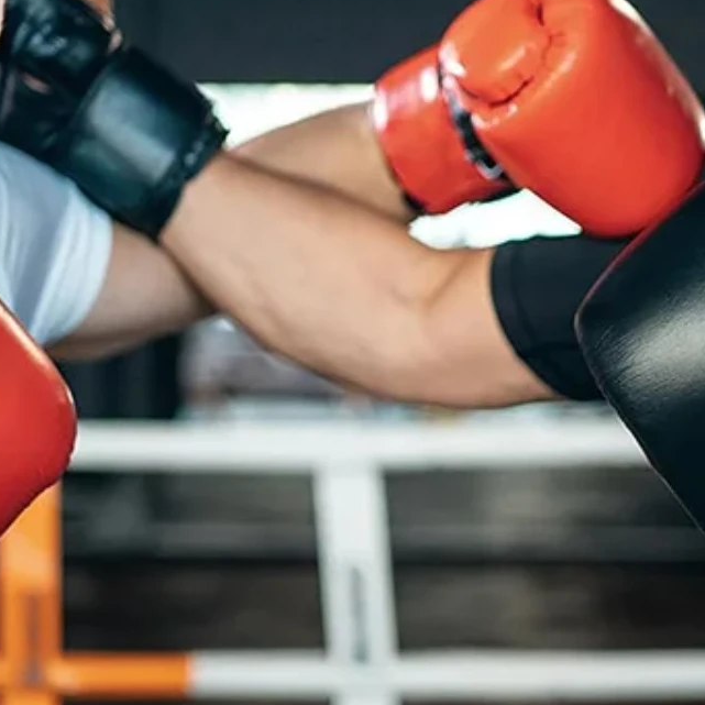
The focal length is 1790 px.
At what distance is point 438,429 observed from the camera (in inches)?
92.5

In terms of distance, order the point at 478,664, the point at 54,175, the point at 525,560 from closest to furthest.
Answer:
the point at 54,175
the point at 478,664
the point at 525,560

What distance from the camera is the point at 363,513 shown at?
2104mm

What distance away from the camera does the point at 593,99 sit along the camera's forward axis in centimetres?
135

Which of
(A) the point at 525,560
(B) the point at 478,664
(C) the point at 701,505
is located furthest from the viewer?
(A) the point at 525,560

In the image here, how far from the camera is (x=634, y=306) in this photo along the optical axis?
107cm

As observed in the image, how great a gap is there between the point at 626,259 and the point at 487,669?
1.09 meters

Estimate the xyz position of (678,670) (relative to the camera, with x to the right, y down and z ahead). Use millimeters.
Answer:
(383, 374, 2128)

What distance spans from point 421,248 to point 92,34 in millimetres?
317

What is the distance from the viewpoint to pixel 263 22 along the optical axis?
771 cm

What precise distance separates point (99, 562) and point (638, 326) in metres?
7.30

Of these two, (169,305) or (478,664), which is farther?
(478,664)

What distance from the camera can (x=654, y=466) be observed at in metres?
1.07

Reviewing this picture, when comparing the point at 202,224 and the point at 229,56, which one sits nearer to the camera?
the point at 202,224

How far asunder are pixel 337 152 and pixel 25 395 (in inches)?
24.5

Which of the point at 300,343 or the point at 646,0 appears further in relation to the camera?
the point at 646,0

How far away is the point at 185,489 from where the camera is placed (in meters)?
10.1

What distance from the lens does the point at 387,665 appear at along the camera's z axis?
82.2 inches

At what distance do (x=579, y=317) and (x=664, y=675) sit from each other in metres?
1.12

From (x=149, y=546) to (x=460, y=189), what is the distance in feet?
22.6

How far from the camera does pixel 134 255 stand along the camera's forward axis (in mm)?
1419

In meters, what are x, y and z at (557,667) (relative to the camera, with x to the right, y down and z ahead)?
(0.24, 0.37, 2.10)

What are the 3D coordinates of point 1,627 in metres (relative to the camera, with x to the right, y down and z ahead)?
(-0.42, 0.33, 2.12)
